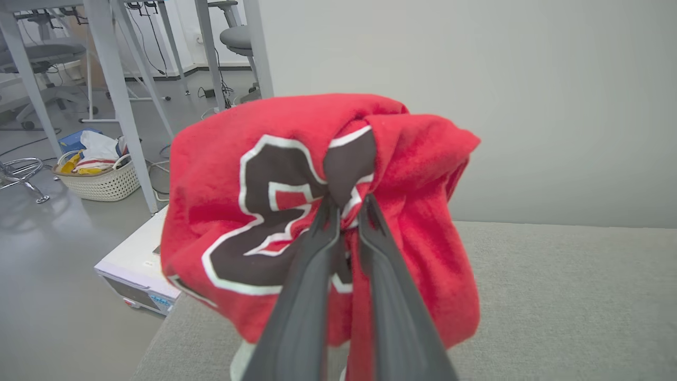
Q1. Looking at this photo, what's the depth of the surface at (336,79)?
A1. About 0.506 m

Q2. Looking at this photo, what's the depth of the white box at (140,259)?
A2. About 0.592 m

Q3. Looking at this photo, what's the depth of the surface at (610,132)?
A3. About 0.484 m

Q4. Looking at this photo, what's the depth of the surface at (57,79)?
A4. About 1.835 m

Q5. Looking at this photo, what's the depth of the surface at (591,191)?
A5. About 0.565 m

Q6. Looking at this photo, what's the depth of the surface at (548,33)?
A6. About 0.406 m

Q7. Which is at a greater distance from the camera, the surface at (604,60) or the surface at (162,140)?
A7. The surface at (162,140)

